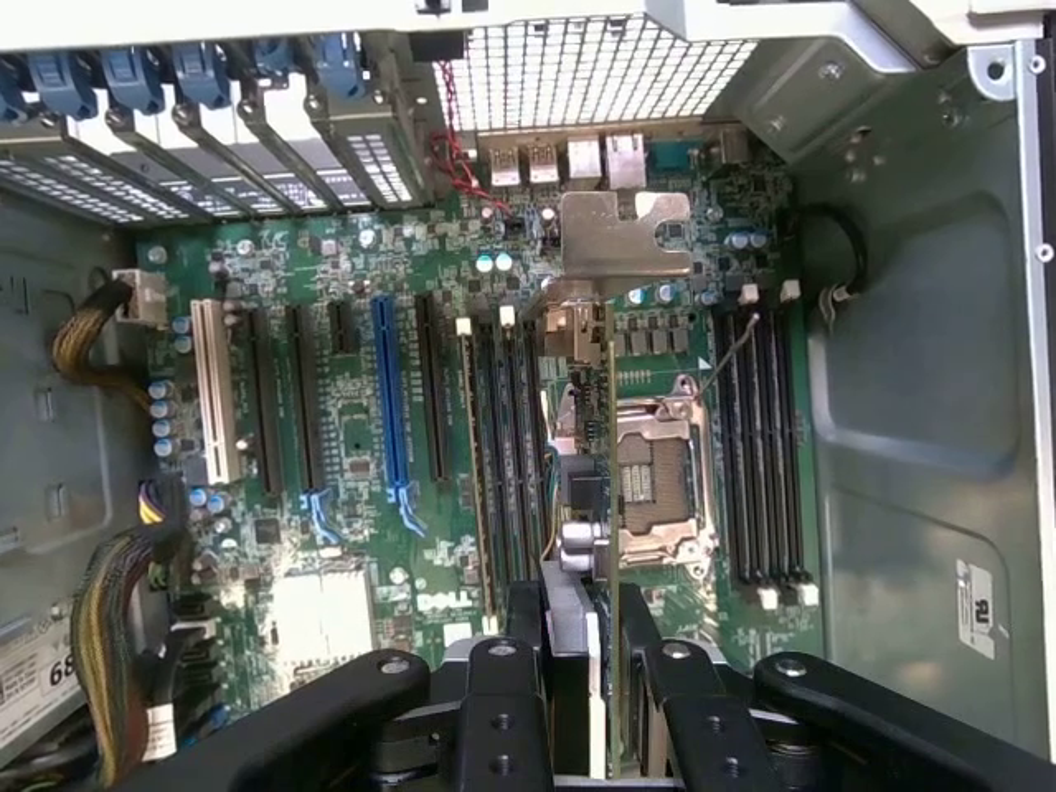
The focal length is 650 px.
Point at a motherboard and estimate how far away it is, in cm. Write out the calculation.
Pixel: (360, 436)
Opposite edges: (157, 457), (807, 394)
Size in pixels = sqrt((807 - 157)^2 + (457 - 394)^2) = 653 px
Real size: about 31.7 cm
Distance from the camera = focal length * real size / size in pixels = 650 * 31.7 / 653 = 31.6 cm
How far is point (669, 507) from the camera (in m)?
0.321
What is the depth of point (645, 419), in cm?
31.6
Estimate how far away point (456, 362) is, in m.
0.315
